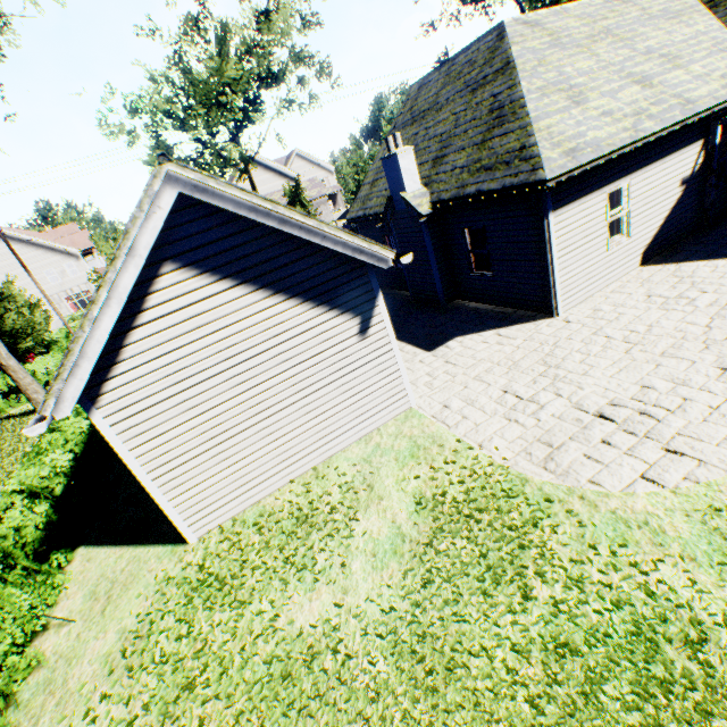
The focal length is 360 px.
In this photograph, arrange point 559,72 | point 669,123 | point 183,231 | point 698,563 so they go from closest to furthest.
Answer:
point 698,563 < point 183,231 < point 669,123 < point 559,72

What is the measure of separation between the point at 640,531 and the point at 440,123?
546 inches

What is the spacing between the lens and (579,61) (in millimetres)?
10961

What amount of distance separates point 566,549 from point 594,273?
8144mm

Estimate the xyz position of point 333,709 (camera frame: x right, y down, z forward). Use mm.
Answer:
(-318, 3648, 3834)

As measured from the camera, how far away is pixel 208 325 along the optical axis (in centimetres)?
589

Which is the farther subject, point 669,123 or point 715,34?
point 715,34

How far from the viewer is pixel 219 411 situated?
633 cm

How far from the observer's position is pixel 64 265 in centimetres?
4506

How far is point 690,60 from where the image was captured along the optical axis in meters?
11.3

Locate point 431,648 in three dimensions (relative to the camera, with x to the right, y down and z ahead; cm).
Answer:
(75, 315, 402)

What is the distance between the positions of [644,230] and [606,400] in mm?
7034

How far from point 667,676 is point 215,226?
24.3ft

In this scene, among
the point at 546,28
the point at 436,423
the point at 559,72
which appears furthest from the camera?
the point at 546,28

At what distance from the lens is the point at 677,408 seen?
230 inches

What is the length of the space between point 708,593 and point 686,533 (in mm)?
704

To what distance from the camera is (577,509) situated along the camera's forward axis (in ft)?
16.1

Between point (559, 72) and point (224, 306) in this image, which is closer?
point (224, 306)

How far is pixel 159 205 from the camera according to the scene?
475 cm

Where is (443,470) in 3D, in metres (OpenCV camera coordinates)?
(1.38, 1.86, 6.29)

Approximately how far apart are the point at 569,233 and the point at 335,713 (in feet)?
33.7

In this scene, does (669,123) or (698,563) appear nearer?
(698,563)

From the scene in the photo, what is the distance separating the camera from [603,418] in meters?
6.14
